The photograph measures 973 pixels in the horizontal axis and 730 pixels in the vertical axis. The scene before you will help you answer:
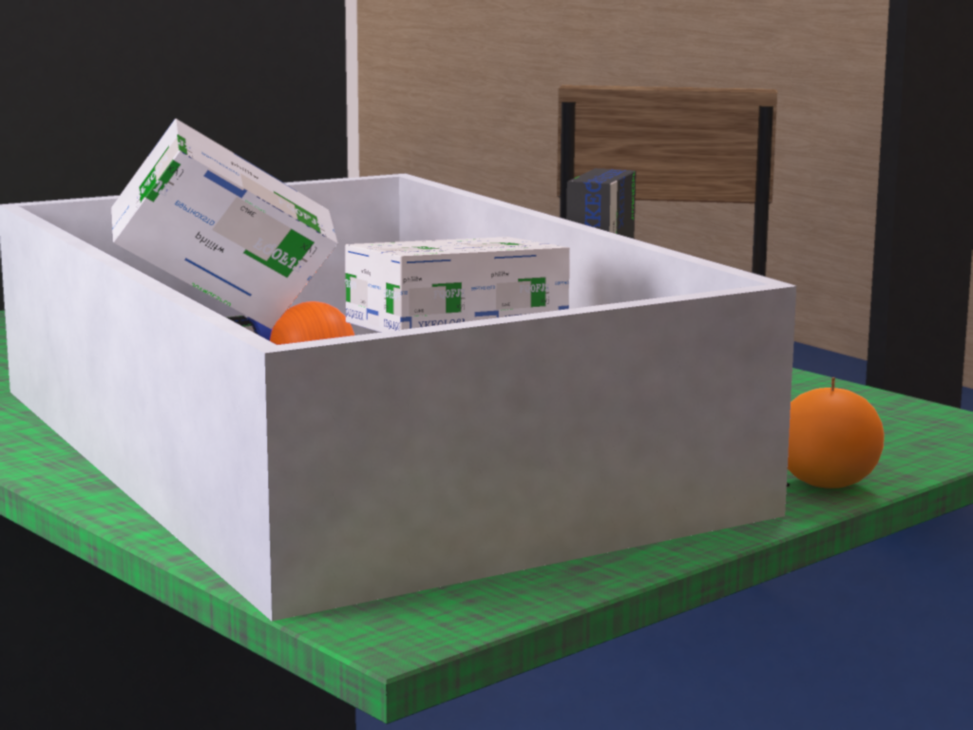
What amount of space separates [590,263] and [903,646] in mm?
1708

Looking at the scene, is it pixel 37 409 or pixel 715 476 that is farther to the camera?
pixel 37 409

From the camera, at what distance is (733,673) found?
283.2 cm

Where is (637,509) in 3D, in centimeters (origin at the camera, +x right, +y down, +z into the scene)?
(10.3, 9.9, 120.9)

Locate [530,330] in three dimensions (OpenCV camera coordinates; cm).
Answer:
(2.8, -2.2, 113.3)

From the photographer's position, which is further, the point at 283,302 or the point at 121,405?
the point at 283,302

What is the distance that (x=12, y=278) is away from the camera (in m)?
1.535

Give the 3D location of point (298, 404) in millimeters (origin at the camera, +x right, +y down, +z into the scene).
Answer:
(-113, 24, 1062)

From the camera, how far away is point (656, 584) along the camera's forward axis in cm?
115.0

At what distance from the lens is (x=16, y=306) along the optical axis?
1.535 metres

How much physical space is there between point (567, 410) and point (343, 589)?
189 mm

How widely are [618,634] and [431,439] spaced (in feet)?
0.569

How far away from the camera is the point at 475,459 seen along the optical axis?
1134mm

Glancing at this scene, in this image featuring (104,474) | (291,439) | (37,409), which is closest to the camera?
(291,439)

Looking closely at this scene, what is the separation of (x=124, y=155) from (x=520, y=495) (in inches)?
38.24

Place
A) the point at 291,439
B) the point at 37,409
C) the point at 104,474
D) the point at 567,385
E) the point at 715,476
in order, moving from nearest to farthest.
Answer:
the point at 291,439 < the point at 567,385 < the point at 715,476 < the point at 104,474 < the point at 37,409

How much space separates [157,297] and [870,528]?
54.2cm

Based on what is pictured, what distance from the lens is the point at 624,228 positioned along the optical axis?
166.8 cm

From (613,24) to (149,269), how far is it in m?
3.982

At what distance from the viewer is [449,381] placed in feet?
3.647

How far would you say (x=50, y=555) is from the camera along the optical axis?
2.006 m

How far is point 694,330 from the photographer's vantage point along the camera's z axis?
1199mm

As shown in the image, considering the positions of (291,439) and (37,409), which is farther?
(37,409)
